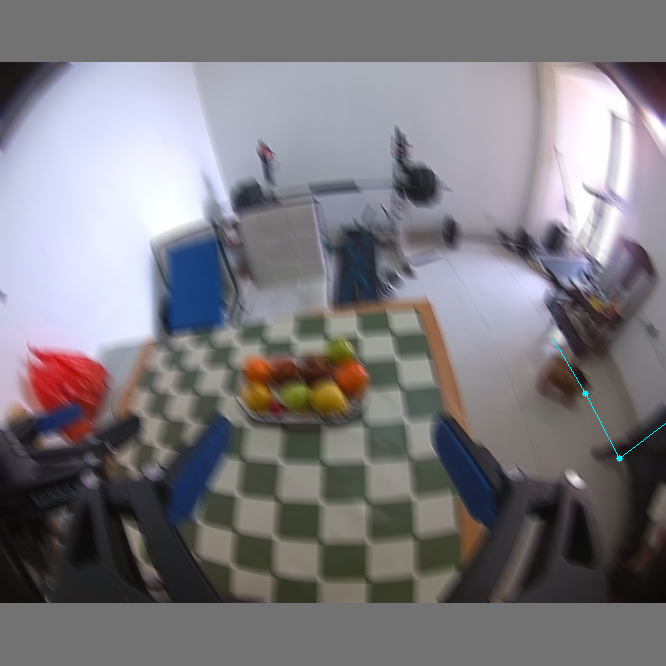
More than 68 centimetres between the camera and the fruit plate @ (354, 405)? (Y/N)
N.

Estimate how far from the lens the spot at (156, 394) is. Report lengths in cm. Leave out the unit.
56.5

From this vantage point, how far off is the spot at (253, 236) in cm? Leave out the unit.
110.9

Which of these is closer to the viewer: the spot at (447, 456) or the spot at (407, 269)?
spot at (447, 456)

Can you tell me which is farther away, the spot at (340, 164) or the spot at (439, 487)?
spot at (340, 164)

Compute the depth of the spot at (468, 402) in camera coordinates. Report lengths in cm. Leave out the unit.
118.2

